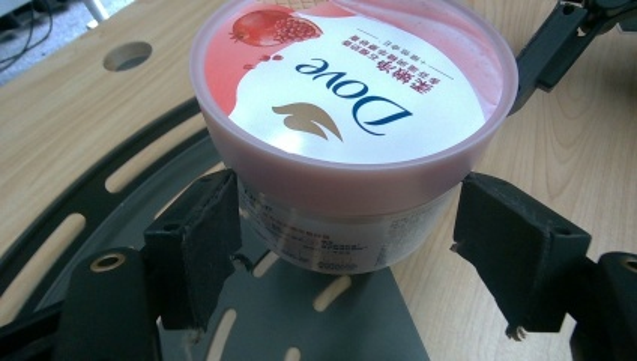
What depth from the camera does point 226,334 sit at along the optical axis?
0.561 feet

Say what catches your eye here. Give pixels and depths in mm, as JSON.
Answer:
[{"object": "black plate", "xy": [113, 196], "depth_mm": 210}, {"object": "jar", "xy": [353, 106], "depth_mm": 77}]

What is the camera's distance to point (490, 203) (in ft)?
0.254

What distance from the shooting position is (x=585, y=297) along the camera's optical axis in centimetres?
6.4

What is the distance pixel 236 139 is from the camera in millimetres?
72

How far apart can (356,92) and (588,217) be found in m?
0.195

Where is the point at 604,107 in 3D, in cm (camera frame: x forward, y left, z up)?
(24.1, -21.3, 5.5)

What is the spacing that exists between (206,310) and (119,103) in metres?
0.280

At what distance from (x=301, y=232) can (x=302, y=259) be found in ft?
0.066

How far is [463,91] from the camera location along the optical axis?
79mm

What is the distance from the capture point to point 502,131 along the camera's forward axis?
23.6cm

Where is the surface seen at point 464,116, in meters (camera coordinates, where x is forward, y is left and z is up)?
(0.075, -0.034, 0.015)

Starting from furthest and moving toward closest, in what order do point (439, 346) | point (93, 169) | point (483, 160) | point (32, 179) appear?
point (32, 179) > point (483, 160) > point (93, 169) > point (439, 346)

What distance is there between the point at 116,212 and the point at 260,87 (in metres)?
0.185

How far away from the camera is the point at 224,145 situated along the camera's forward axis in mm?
81

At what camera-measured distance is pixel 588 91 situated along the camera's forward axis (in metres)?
0.252

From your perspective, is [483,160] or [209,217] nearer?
[209,217]

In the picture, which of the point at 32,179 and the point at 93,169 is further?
the point at 32,179
